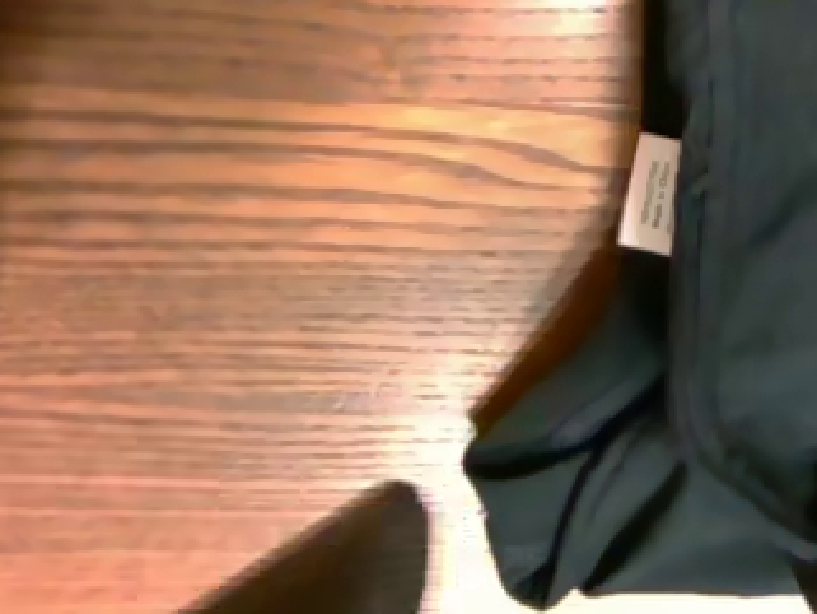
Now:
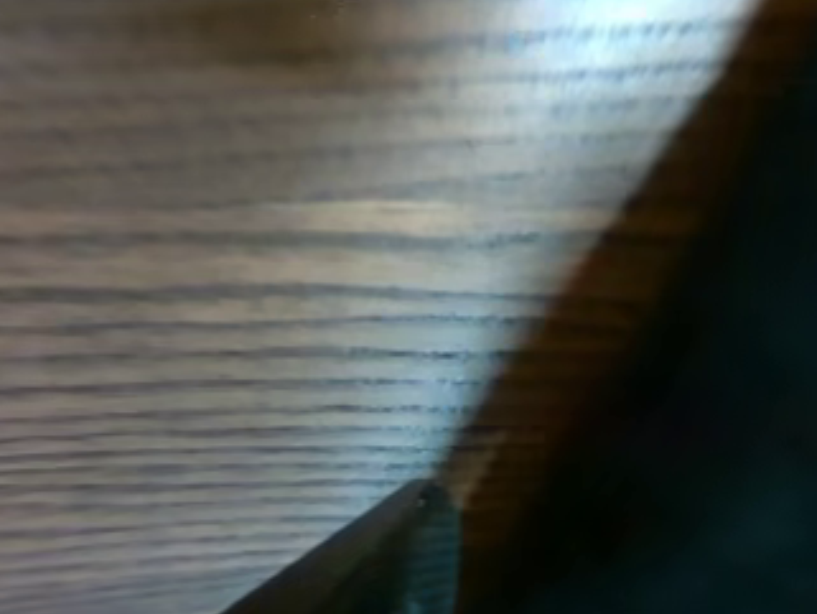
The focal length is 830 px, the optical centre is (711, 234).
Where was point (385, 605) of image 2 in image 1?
on the gripper
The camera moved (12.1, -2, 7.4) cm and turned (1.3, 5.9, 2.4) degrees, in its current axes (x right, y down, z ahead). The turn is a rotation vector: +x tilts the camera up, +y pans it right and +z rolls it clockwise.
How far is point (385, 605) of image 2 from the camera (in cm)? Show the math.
Same point in image 1: it moves with the camera, so can't triangulate
Estimated depth ≈ 7.7 cm
